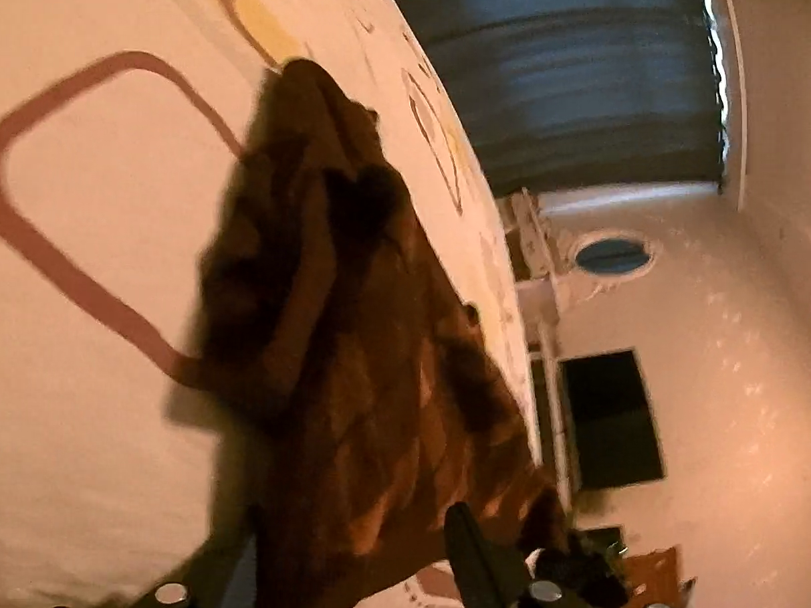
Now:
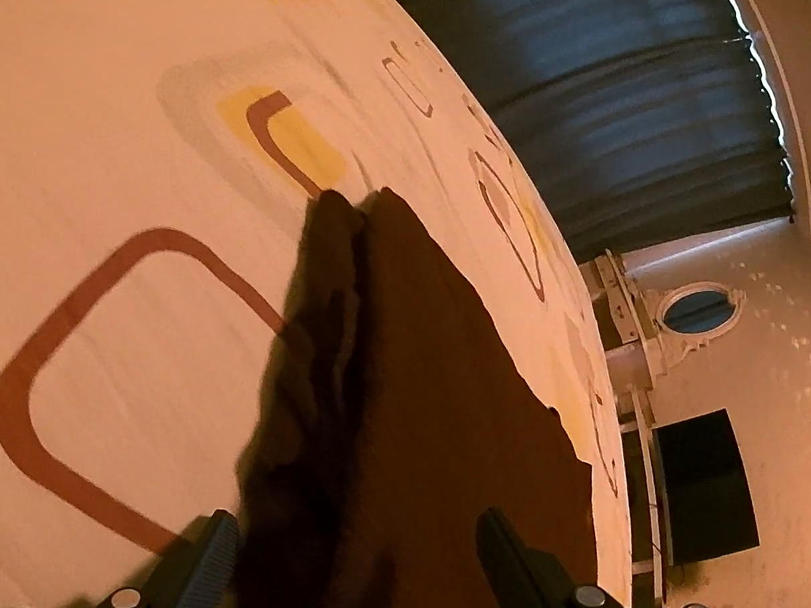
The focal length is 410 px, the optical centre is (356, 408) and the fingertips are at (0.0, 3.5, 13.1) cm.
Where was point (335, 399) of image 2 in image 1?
[290, 215]
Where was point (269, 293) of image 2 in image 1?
[233, 125]
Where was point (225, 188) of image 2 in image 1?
[201, 39]
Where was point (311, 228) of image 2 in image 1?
[270, 85]
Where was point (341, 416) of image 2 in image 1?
[295, 230]
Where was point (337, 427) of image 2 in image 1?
[291, 238]
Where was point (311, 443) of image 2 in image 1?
[268, 246]
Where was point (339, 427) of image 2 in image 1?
[292, 239]
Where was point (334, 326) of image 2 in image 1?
[293, 154]
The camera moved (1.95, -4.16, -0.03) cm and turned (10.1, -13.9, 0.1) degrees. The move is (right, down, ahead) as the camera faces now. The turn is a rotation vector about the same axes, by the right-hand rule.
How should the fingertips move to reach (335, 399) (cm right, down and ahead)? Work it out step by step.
In image 1: (290, 215)
Lens distortion: too large to triangulate
Depth by eye ≈ 15.5 cm
Right of the camera = (x - centre x) * depth / focal length = (335 - 356) * 15.5 / 410 = -0.8 cm
Down from the camera = (y - centre y) * depth / focal length = (399 - 408) * 15.5 / 410 = -0.3 cm
From the fingertips = (right, down, depth) - fingertips = (-0.8, -0.3, 15.5) - (0.0, 3.5, 13.1) = (-0.8, -3.8, 2.4) cm
Is that point where the fingertips would close? no
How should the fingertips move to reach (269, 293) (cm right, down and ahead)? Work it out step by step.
In image 1: (233, 125)
Lens distortion: too large to triangulate
Depth by eye ≈ 15.4 cm
Right of the camera ≈ -3.4 cm
Down from the camera ≈ -4.5 cm
From the fingertips = (right, down, depth) - fingertips = (-3.4, -4.5, 15.4) - (0.0, 3.5, 13.1) = (-3.4, -8.0, 2.3) cm
Is that point where the fingertips would close? no
